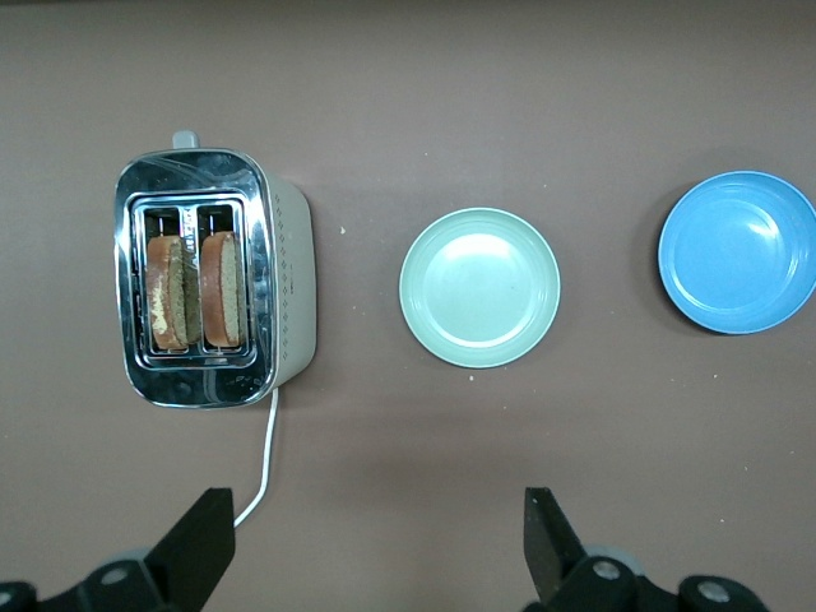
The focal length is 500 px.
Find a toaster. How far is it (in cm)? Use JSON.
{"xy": [188, 191], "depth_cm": 45.8}
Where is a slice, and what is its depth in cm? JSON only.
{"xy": [222, 283], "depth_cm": 42.8}
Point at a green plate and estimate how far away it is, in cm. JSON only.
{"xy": [480, 281], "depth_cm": 62.6}
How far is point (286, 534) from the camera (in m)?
0.67
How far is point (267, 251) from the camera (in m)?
0.46
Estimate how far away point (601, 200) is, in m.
0.62
